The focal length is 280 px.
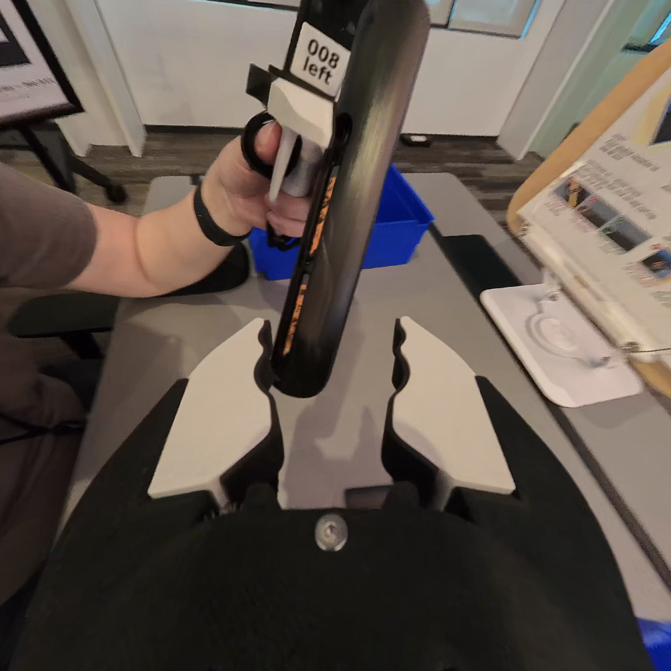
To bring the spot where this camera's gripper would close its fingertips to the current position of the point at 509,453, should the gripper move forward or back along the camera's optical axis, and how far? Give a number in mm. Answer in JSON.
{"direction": "back", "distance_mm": 78}

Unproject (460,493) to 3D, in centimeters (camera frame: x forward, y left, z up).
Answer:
(6.1, -2.7, -3.4)

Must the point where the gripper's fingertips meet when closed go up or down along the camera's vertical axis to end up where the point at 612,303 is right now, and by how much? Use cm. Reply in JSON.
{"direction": "up", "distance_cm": 2.9}

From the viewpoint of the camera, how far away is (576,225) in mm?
347

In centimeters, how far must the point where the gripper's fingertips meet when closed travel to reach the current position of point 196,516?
10.2

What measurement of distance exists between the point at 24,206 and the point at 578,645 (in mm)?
420

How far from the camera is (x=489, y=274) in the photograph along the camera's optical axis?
1.800 ft

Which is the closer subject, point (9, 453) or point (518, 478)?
point (518, 478)

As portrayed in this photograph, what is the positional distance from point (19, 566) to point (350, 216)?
1.726 ft

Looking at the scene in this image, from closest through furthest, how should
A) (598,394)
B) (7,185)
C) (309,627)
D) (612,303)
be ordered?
(309,627), (7,185), (612,303), (598,394)

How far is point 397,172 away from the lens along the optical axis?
538 mm

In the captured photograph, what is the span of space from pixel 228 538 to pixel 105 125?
302.5cm

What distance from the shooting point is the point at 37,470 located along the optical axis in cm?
32.5

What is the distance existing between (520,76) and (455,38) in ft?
2.560

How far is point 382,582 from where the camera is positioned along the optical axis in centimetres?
4.4

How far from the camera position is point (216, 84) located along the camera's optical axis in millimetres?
2162

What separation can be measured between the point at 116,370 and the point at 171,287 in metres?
0.129

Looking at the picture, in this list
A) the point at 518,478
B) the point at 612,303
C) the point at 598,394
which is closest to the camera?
the point at 518,478

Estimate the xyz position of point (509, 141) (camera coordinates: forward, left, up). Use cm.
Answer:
(284.7, -175.9, 196.0)

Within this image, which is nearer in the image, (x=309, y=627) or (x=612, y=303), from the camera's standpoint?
(x=309, y=627)

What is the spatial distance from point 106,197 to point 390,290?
208.3 centimetres

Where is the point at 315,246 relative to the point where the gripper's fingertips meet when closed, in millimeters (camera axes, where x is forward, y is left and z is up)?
(-18, 8, 34)

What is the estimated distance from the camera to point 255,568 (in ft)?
0.150

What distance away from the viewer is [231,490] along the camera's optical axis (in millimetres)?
65

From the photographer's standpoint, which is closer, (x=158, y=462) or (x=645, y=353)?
(x=158, y=462)

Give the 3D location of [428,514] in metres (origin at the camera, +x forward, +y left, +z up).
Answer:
(0.052, -0.017, -0.033)

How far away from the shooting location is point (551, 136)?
108.96 inches
